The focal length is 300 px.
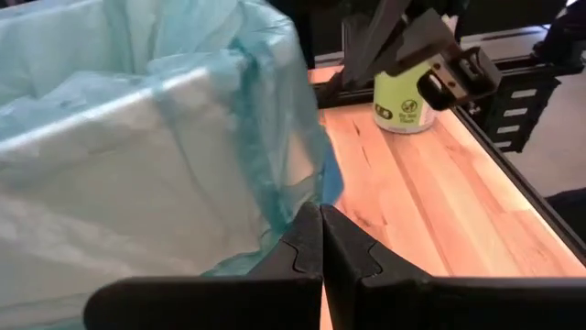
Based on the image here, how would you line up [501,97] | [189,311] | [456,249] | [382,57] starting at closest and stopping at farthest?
[189,311], [382,57], [456,249], [501,97]

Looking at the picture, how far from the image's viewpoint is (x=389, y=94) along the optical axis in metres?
0.473

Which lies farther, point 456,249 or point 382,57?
point 456,249

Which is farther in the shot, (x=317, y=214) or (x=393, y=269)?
(x=317, y=214)

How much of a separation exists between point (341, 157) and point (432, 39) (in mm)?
296

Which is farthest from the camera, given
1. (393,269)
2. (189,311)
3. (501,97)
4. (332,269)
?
(501,97)

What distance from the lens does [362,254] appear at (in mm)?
68

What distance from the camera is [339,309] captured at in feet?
0.250

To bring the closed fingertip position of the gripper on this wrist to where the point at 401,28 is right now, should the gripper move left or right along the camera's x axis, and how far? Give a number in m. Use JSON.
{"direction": "right", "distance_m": 0.063}

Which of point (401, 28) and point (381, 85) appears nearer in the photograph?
point (401, 28)

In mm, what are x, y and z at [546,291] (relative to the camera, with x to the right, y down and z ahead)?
(30, 15, 36)

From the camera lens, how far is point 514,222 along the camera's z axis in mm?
360

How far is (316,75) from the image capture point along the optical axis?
68.6cm

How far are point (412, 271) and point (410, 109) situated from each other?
0.457 m

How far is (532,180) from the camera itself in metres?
1.379

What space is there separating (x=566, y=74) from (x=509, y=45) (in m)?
2.429

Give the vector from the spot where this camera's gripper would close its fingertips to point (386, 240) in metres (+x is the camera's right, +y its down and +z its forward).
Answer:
(0.102, 0.070, 0.256)

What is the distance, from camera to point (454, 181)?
0.420 m

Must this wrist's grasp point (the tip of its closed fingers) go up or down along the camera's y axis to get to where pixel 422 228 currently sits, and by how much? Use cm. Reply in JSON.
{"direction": "down", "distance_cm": 5.7}

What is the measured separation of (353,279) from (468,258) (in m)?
0.337

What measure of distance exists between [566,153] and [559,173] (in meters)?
0.182

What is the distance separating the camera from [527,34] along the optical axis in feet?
8.528

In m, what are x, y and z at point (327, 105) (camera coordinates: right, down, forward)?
(0.064, -0.126, 0.599)

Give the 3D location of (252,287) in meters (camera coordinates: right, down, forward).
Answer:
(-0.005, 0.014, 0.035)

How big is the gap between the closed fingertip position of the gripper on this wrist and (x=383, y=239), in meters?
0.283

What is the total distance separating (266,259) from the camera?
2.58 inches
